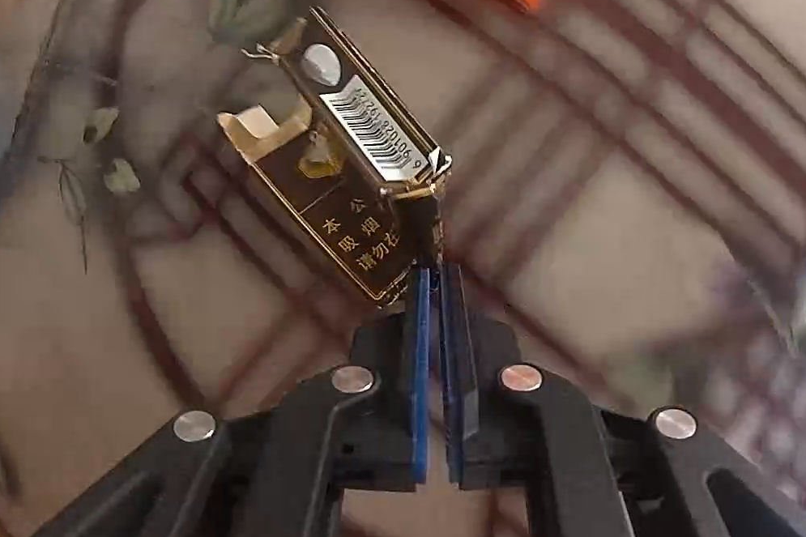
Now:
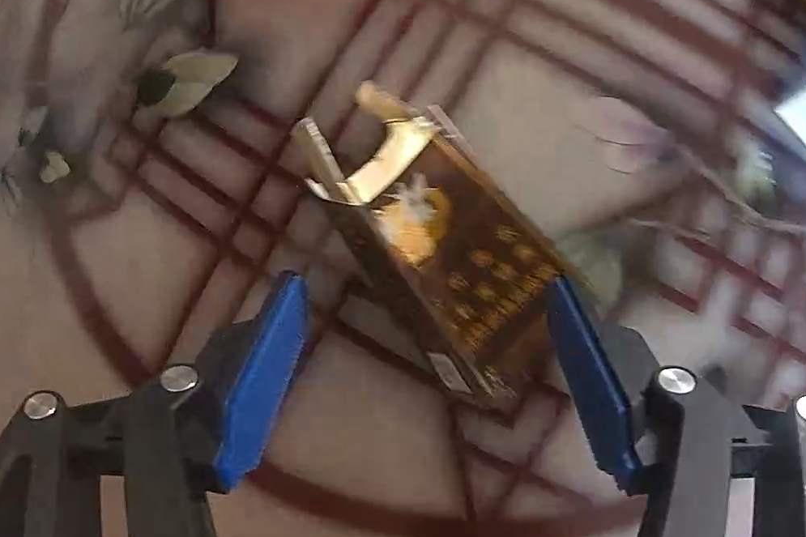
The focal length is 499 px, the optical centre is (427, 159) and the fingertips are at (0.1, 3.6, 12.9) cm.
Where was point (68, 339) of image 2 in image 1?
[125, 358]
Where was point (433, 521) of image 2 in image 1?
out of view
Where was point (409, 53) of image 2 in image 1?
[522, 145]
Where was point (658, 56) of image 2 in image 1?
[757, 190]
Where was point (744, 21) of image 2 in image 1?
out of view
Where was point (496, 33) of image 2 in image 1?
[615, 144]
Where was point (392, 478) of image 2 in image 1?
[424, 527]
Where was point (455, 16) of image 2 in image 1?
[576, 116]
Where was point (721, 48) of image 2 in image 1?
out of view
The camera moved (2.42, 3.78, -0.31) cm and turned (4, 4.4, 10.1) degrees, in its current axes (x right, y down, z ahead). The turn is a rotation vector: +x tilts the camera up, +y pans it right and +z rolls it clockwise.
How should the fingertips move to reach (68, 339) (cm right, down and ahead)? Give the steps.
In image 1: (125, 358)
Lens distortion: noticeable, but triangulation still works here
With the camera's turn undone = (125, 358) rotated by (-4, -4.4, -10.1) degrees = (105, 469)
Disparity in y = 469 - 339 = 130 px
Pixels from centre = 469 - 159 = 310 px
Depth = (focal length * move down - pixels from centre * move ahead) / disparity = (499 * 3.78 - 310 * (-0.31)) / 130 = (1886.22 - (-96.1)) / 130 = 1982.32 / 130 = 15.2 cm
Right of the camera ≈ -14.4 cm
Down from the camera ≈ 7.3 cm
Offset = (right, down, depth) - fingertips = (-14.4, 7.3, 15.2) - (0.1, 3.6, 12.9) = (-14.5, 3.7, 2.3) cm
Is that point where the fingertips would close? no
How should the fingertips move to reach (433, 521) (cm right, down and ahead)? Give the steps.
In image 1: out of view, so can't triangulate
Estimated depth ≈ 12.8 cm
Right of the camera ≈ 0.2 cm
Down from the camera ≈ 11.5 cm
Offset = (right, down, depth) - fingertips = (0.2, 11.5, 12.8) - (0.1, 3.6, 12.9) = (0.1, 7.9, -0.1) cm
Is that point where the fingertips would close? no
